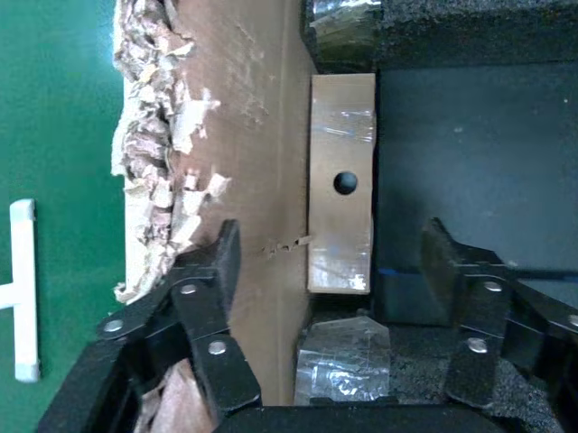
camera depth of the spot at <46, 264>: 14.8 in
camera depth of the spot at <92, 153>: 13.8 in
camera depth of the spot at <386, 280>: 12.5 in
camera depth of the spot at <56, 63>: 13.8 in
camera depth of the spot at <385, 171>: 12.4 in
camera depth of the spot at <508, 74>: 11.4 in
